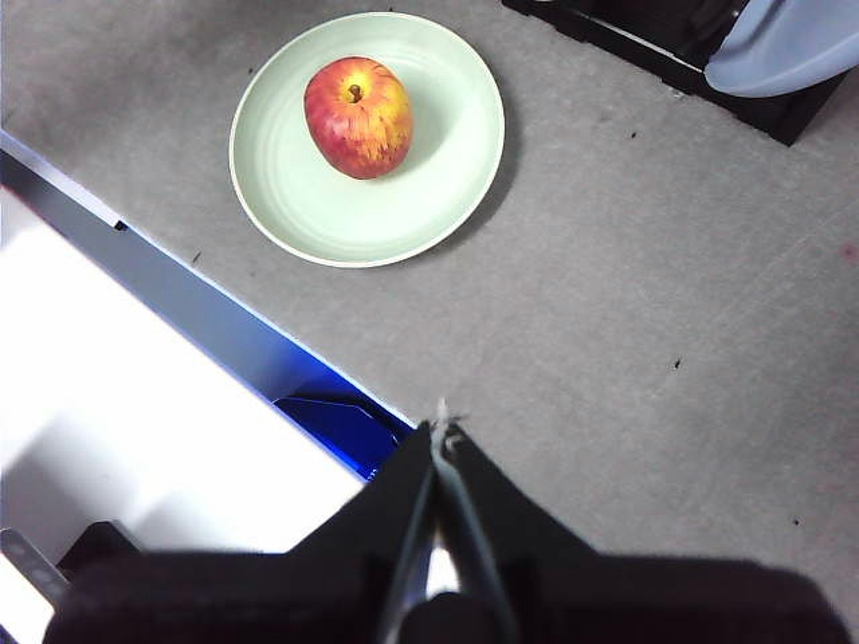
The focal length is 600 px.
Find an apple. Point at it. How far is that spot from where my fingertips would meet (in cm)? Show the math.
Where the fingertips would meet: pixel (439, 436), depth: about 13.4 cm
Apple: pixel (356, 101), depth: about 39.4 cm
Forward = object depth - fingertip depth = 39.4 - 13.4 = 26.0 cm
Right of the fingertips: about -5.4 cm
Down from the fingertips: about -16.8 cm
Distance = sqrt(forward^2 + right^2 + down^2) = sqrt(26.0^2 + (-5.4)^2 + (-16.8)^2) = 31.4 cm
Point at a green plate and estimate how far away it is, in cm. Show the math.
Pixel: (329, 218)
Edge pixels: (270, 237), (465, 41)
Size in the image = sqrt((465 - 270)^2 + (237 - 41)^2) = 276 px
True size: about 19.9 cm
Depth = focal length * true size / size in the image = 600 * 19.9 / 276 = 43.3 cm
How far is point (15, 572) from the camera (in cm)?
27.5
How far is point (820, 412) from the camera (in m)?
0.373
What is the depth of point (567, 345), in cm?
40.3
